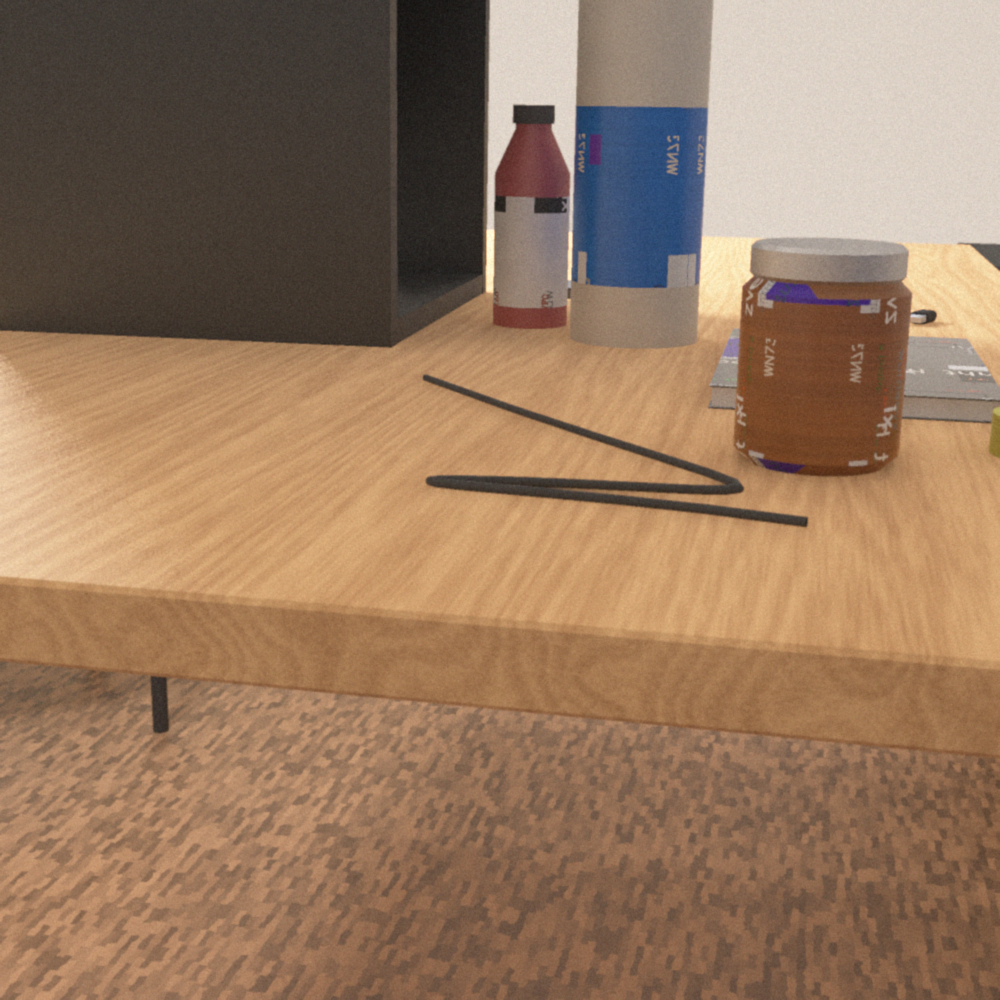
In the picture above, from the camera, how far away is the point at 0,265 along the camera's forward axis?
1.002 metres

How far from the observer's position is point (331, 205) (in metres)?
0.950

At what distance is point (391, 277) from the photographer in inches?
37.63

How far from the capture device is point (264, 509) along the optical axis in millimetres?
571

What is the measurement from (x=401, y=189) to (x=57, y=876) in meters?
1.287

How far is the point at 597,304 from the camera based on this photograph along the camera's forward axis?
3.217ft

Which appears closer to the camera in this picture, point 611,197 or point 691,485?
point 691,485

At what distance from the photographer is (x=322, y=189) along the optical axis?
948mm

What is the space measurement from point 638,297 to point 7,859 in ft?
5.149

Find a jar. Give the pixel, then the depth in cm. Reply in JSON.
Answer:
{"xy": [822, 355], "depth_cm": 61.8}

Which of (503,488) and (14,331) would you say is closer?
(503,488)

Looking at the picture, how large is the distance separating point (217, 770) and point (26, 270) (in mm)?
1572

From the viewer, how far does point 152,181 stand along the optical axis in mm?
968

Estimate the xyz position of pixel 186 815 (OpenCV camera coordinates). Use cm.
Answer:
(-48.6, 48.9, 228.7)

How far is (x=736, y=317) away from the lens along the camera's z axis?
113.7 centimetres

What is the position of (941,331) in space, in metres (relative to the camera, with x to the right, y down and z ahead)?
(0.323, -0.123, 1.078)

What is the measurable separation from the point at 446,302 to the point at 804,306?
1.772 feet

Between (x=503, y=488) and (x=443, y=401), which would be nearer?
(x=503, y=488)
